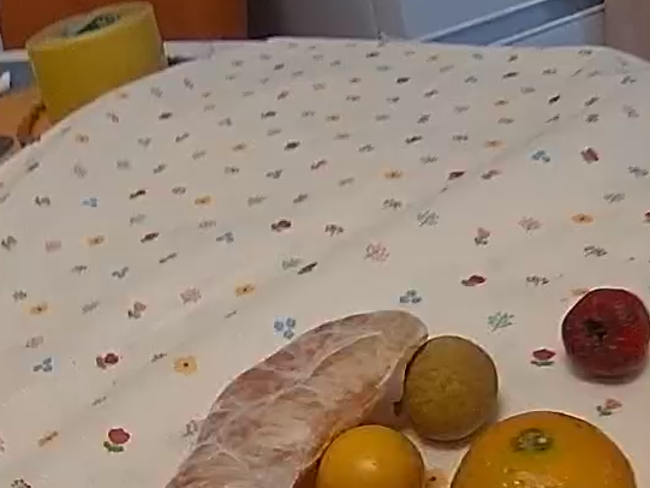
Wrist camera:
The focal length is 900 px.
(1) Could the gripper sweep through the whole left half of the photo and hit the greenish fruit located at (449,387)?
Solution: no
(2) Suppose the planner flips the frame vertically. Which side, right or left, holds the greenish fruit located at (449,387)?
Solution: right
